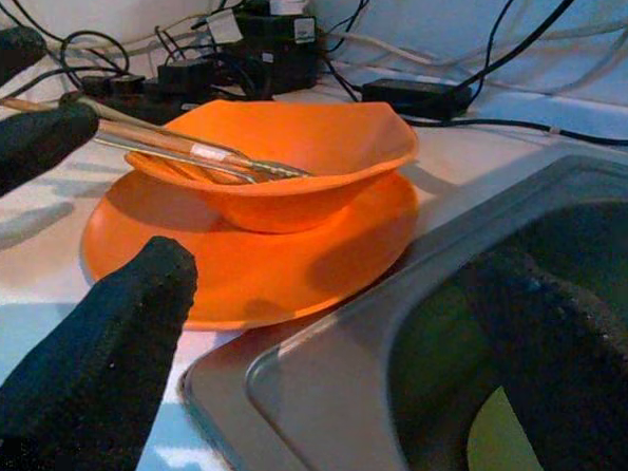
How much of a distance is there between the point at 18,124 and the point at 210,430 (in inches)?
6.20

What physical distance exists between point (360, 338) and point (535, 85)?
41.3 centimetres

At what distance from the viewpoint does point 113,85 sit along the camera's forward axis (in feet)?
1.856

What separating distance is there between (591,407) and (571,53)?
19.07 inches

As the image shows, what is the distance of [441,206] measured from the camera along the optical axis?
33.2 cm

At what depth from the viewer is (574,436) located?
6.9 cm

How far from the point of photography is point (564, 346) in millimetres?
72

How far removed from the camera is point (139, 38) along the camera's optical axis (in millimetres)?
690

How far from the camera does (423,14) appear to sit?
0.541m

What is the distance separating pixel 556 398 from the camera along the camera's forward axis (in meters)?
0.073

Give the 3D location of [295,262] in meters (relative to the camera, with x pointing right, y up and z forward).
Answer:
(-0.012, -0.016, 0.260)

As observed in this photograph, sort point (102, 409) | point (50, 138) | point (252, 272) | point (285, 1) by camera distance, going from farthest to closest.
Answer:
point (285, 1) > point (252, 272) > point (50, 138) > point (102, 409)

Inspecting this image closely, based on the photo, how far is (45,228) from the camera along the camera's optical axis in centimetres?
31.2

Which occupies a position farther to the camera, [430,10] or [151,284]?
[430,10]

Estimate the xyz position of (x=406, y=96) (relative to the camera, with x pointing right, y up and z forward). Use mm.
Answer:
(119, 178, 538)

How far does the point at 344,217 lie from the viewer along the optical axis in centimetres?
30.7

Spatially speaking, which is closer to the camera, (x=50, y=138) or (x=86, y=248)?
(x=50, y=138)

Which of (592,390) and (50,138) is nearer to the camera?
(592,390)

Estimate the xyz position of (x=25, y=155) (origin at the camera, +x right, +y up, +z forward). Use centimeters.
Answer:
(-12.7, 3.5, 18.3)

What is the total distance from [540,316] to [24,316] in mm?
257

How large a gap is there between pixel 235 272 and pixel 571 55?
42.2 centimetres

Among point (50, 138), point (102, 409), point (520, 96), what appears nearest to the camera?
point (102, 409)

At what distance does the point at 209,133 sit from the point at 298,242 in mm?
131
